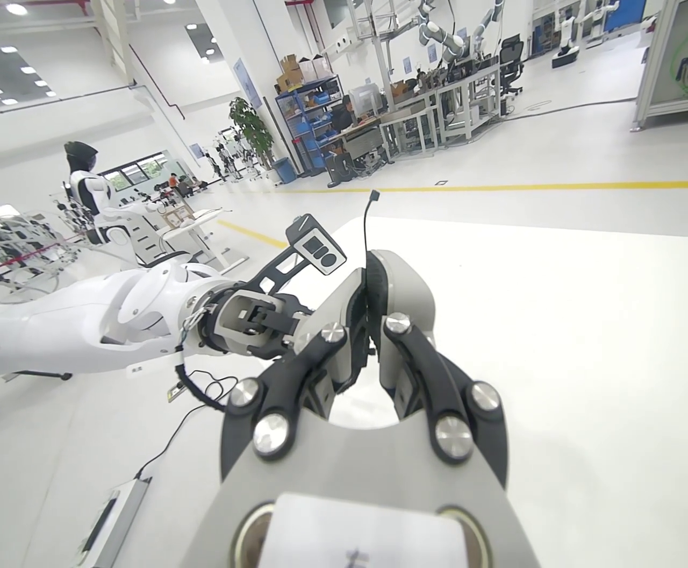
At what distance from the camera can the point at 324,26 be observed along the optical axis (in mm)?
5488

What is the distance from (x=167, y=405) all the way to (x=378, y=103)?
4.44 metres

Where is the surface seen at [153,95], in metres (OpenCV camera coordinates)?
(-4.660, -3.759, 5.288)

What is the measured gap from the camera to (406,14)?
11.654 feet

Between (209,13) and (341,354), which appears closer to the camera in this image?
(341,354)

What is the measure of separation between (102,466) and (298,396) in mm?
2019

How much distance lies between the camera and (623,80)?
3.21 m

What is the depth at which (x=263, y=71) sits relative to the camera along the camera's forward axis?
389.5cm

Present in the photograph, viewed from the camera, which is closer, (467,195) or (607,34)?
(467,195)

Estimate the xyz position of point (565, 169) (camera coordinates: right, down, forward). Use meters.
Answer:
(1.719, -0.824, 2.054)

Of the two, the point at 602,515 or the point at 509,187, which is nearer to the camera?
the point at 602,515

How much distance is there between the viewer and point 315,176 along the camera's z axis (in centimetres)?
477.1

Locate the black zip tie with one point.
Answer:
[365,231]

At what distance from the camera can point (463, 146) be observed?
3450 millimetres

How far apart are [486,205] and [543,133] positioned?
1722mm

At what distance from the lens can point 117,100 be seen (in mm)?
5123

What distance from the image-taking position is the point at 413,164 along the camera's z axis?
355.0cm

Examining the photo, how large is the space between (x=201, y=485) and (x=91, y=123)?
7.47m
